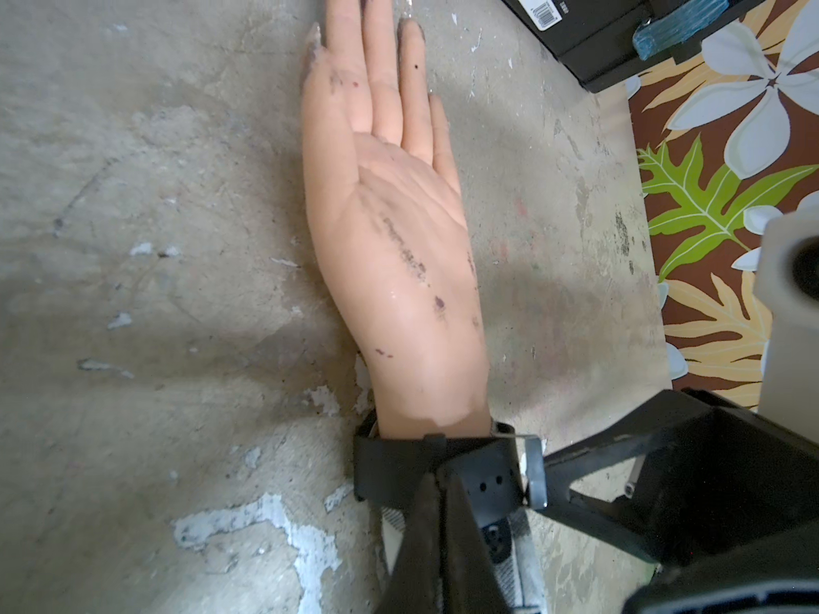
[INFO] hand lateral shift for the watch seen at <396, 470>: left 0.6 inches
[INFO] forward gap from the fingertips along the tool axis to the watch seen at <396, 470>: 0.7 inches
